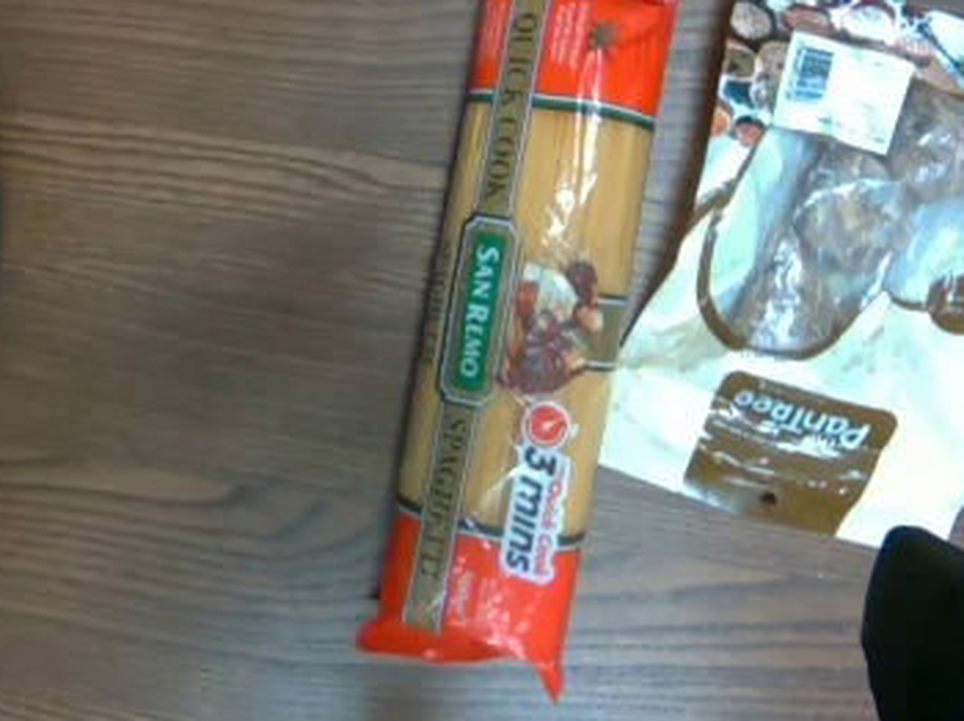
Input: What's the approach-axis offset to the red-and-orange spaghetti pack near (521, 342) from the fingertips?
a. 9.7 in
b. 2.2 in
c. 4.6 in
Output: a
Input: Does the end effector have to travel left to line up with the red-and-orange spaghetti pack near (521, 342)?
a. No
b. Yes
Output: a
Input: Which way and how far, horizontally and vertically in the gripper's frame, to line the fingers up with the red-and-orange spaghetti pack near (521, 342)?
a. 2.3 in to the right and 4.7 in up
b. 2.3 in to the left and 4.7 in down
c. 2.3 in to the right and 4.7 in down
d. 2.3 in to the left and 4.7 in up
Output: c
